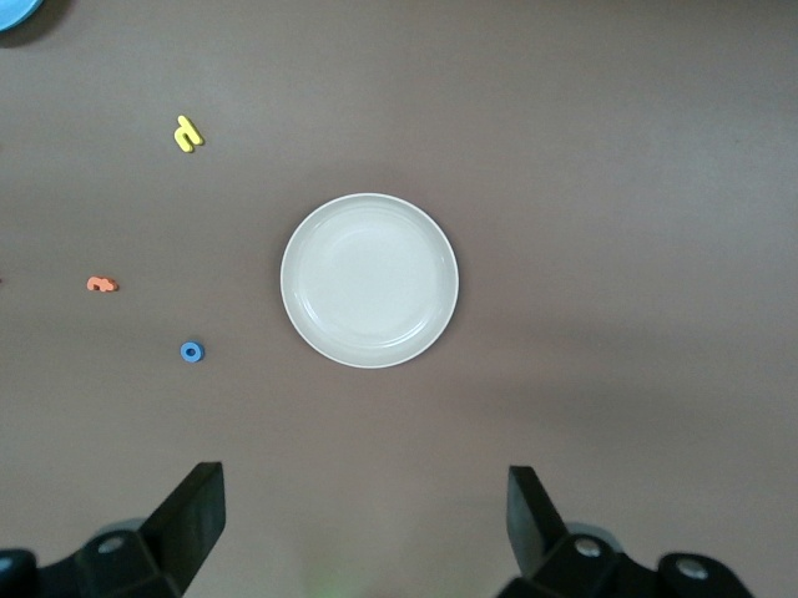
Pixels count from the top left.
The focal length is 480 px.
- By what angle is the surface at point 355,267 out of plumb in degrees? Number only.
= 89
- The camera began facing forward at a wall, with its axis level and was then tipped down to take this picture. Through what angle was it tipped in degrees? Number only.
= 78
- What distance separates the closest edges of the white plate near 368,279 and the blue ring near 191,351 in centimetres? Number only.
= 12.0
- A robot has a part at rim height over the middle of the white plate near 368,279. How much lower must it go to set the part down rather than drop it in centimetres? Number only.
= 1.7
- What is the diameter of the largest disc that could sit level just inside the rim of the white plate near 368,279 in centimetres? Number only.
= 18.6
